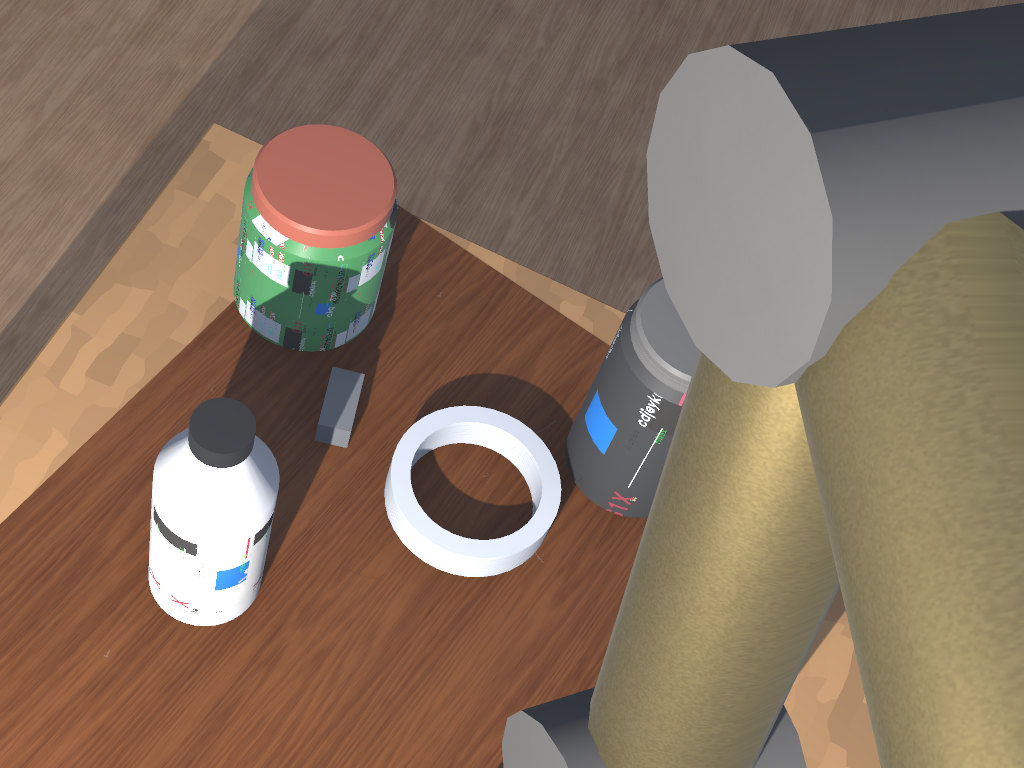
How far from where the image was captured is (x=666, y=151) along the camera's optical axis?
40.3 cm

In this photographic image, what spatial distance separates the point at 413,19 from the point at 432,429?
4.953 feet

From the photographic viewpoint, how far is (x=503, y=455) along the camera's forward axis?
0.91 metres

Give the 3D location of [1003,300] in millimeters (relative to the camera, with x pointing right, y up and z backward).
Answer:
(112, 19, -350)

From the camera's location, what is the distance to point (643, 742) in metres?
0.54

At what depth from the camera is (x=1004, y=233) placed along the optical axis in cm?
35.9

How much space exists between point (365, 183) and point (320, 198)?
0.03 m

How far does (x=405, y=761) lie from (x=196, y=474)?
0.649ft

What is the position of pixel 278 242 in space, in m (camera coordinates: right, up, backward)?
(-0.127, 0.077, -0.836)

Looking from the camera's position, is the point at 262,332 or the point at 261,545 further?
the point at 262,332

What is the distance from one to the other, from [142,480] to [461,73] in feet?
4.86

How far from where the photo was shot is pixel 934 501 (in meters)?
0.33

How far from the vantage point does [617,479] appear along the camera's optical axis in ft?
2.85

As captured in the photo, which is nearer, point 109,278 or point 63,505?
point 63,505

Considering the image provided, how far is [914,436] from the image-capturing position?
1.115 ft

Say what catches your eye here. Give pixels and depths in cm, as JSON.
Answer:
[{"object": "bottle", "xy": [211, 515], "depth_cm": 71.8}, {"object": "block", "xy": [339, 407], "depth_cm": 88.0}]

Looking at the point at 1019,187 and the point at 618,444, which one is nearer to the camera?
the point at 1019,187

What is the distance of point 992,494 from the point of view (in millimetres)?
329
